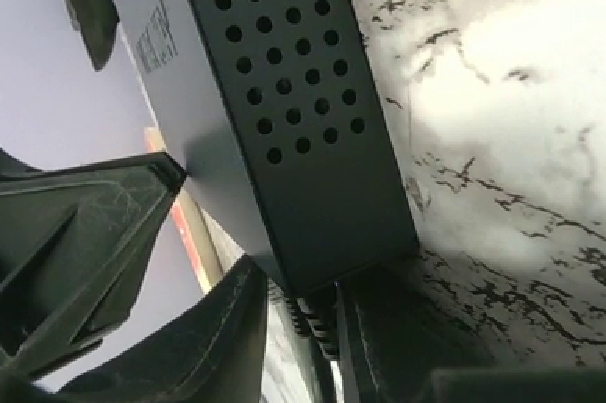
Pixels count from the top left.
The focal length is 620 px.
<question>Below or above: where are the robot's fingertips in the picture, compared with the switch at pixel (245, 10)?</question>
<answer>Below.</answer>
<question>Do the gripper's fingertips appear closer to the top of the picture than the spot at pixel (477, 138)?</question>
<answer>No.</answer>
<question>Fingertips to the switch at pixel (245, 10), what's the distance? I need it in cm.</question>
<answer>7.2 cm.</answer>
